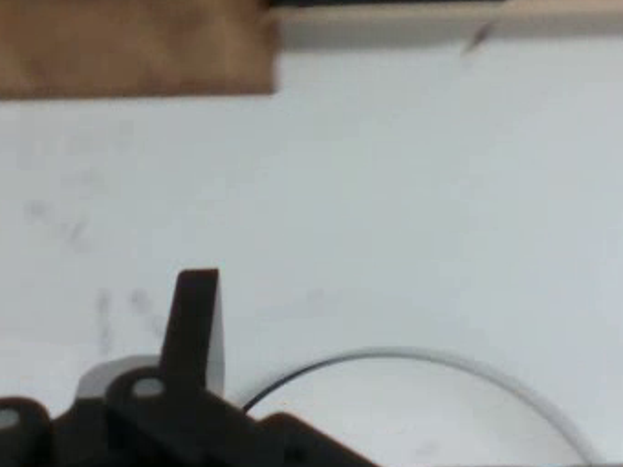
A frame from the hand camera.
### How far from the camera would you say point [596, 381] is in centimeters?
48cm.

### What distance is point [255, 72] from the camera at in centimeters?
49cm.

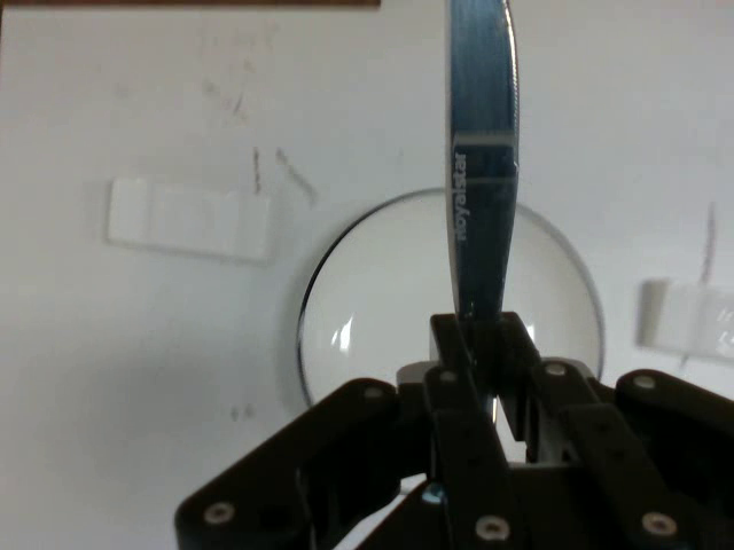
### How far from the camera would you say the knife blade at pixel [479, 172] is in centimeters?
17cm.

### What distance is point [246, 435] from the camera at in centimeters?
44cm.

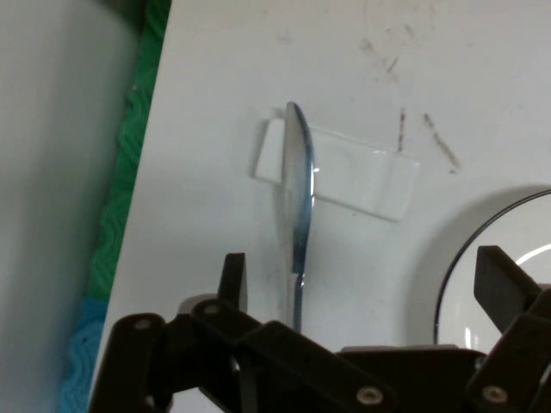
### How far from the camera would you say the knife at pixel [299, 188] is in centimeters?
35cm.

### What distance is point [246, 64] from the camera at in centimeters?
37cm.

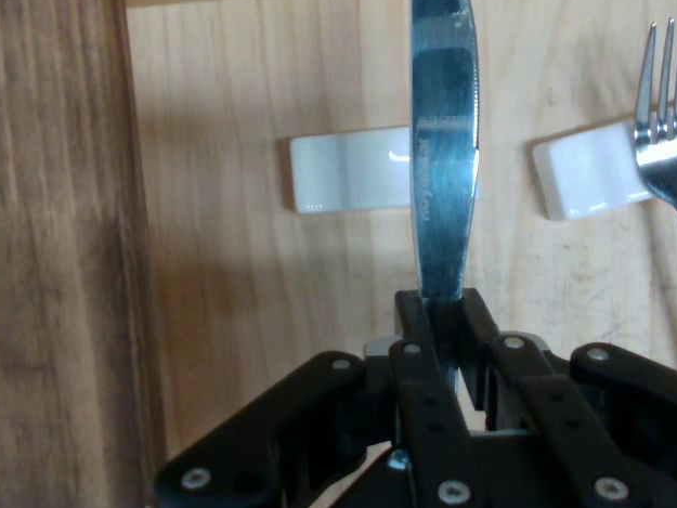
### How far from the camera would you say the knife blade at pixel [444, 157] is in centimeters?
17cm.

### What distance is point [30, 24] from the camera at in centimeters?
17cm.

